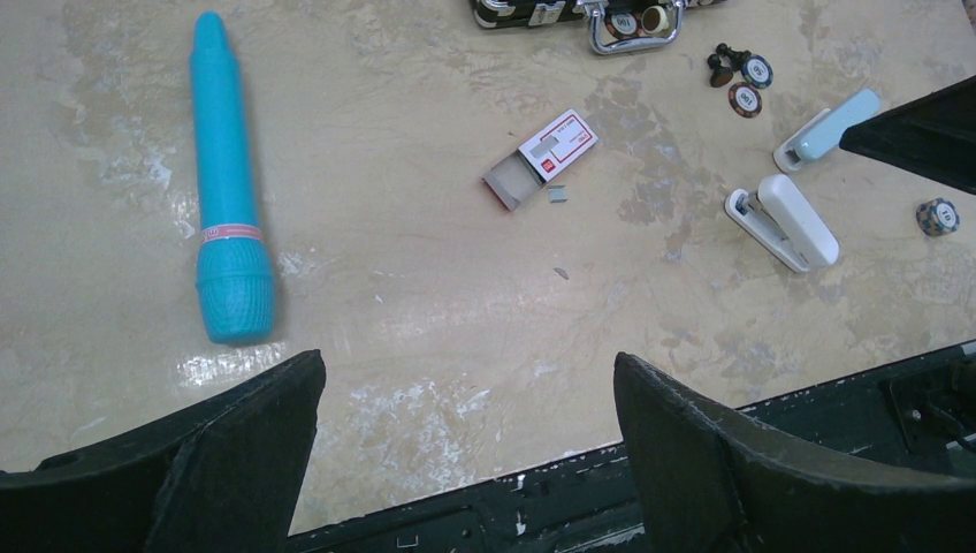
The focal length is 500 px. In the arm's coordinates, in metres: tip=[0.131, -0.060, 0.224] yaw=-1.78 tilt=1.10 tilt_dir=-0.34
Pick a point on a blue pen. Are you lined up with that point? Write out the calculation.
Blue pen: at (235, 279)
Where the gripper would land, going straight down: (403, 386)
Gap right in the picture ≈ -0.108 m
Gap up in the picture ≈ 0.061 m
Picture right, in the arm's axes = (cos(yaw), sin(yaw)) = (cos(-1.78), sin(-1.78)) = (-0.208, -0.978)
Picture up, in the arm's axes = (-sin(yaw), cos(yaw)) = (0.978, -0.208)
Move = gap right × picture right + gap up × picture up = -0.108 × (-0.208, -0.978) + 0.061 × (0.978, -0.208) = (0.082, 0.093) m
Goal = tip + move = (0.131, -0.060) + (0.082, 0.093) = (0.213, 0.033) m
Distance to move = √(0.082² + 0.093²) = 0.124 m
Lined up (within 0.02 m)? 0.124 ≥ 0.02, so no
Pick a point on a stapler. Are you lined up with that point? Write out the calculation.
Stapler: at (770, 212)
Where the gripper would land, going straight down: (403, 386)
Gap right in the picture ≈ 0.308 m
Gap up in the picture ≈ 0.151 m
Picture right, in the arm's axes = (cos(yaw), sin(yaw)) = (cos(-1.78), sin(-1.78)) = (-0.208, -0.978)
Picture up, in the arm's axes = (-sin(yaw), cos(yaw)) = (0.978, -0.208)
Move = gap right × picture right + gap up × picture up = 0.308 × (-0.208, -0.978) + 0.151 × (0.978, -0.208) = (0.084, -0.333) m
Goal = tip + move = (0.131, -0.060) + (0.084, -0.333) = (0.215, -0.393) m
Distance to move = √(0.084² + (-0.333)²) = 0.343 m
Lined up (within 0.02 m)? 0.343 ≥ 0.02, so no
